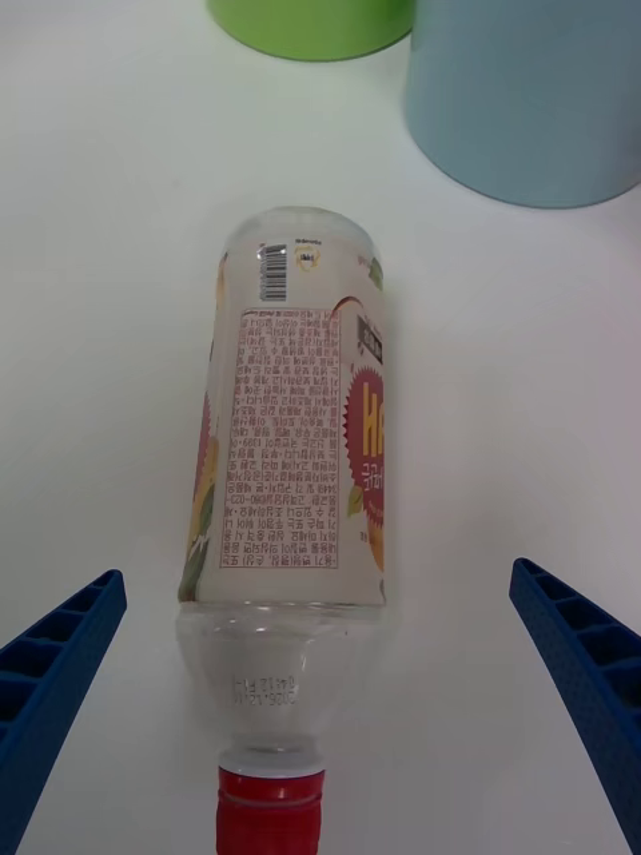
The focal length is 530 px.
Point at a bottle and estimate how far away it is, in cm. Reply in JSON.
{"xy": [281, 589], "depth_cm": 14.7}
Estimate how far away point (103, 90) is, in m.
0.31
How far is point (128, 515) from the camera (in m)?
0.22
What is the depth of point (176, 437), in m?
0.23
